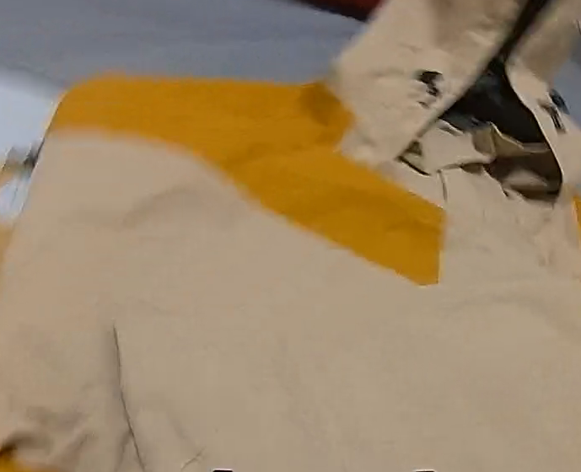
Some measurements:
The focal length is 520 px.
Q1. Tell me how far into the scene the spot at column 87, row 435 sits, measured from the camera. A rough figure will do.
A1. 19 centimetres

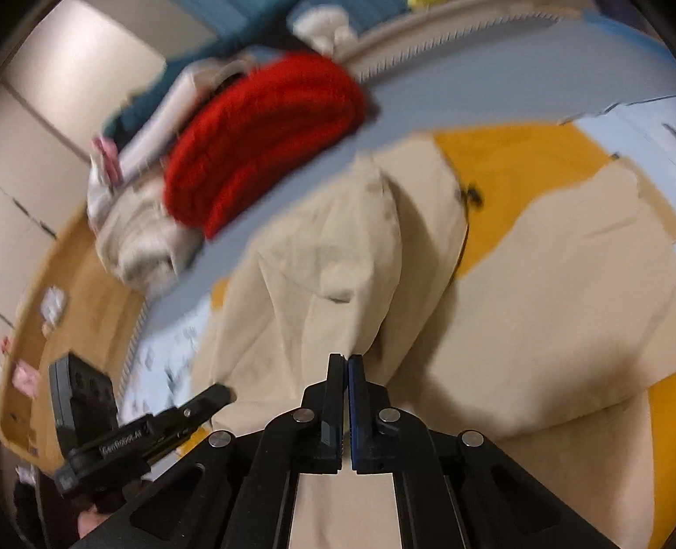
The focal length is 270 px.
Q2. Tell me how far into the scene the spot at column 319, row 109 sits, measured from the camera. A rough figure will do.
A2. 45 centimetres

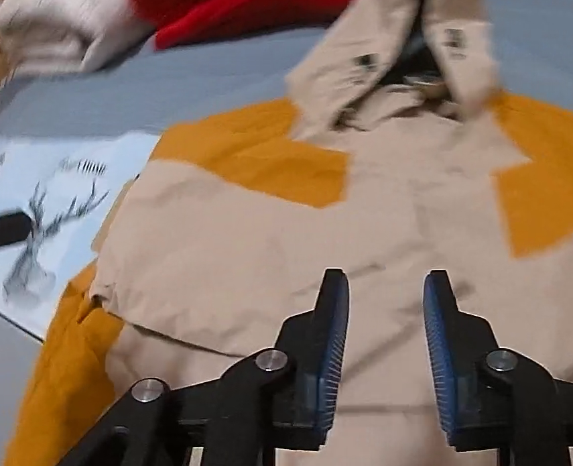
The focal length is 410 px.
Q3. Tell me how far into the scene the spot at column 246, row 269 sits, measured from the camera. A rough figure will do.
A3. 35 centimetres

